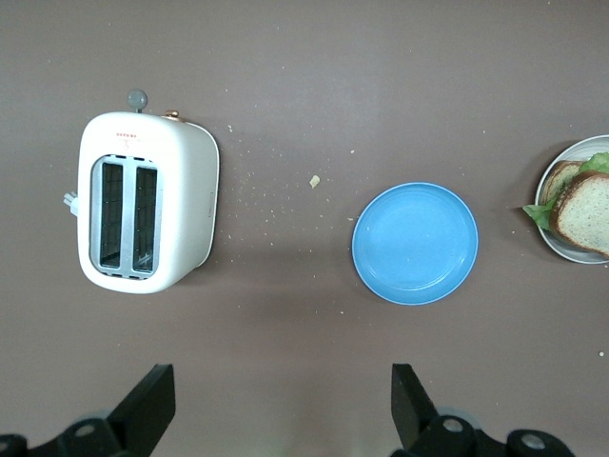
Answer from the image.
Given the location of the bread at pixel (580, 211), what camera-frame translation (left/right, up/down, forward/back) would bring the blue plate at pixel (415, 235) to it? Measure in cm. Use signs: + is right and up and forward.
[+21.5, +3.5, -7.7]
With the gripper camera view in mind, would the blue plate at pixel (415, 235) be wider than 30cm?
No
